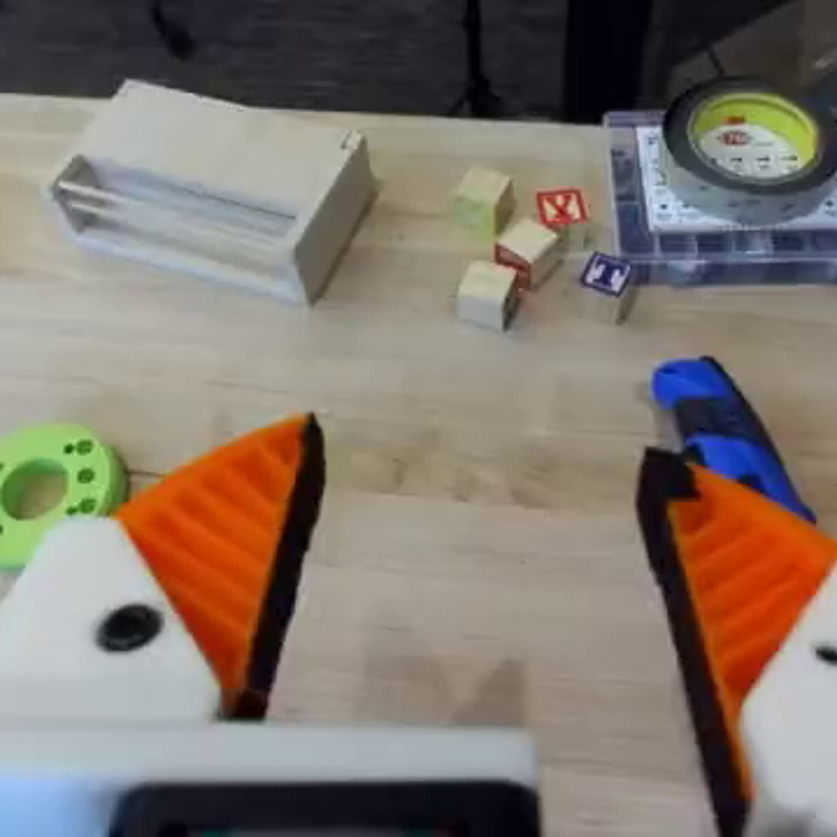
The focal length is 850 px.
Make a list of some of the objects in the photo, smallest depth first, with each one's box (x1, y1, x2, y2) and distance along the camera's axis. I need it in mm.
1. blue utility knife: [651, 356, 814, 523], 464 mm
2. small wooden block: [456, 260, 523, 332], 523 mm
3. small wooden block: [579, 253, 637, 323], 524 mm
4. small wooden block: [495, 219, 565, 288], 540 mm
5. white wooden box: [49, 81, 374, 305], 551 mm
6. small wooden block: [537, 188, 591, 249], 556 mm
7. small wooden block: [451, 165, 514, 239], 563 mm

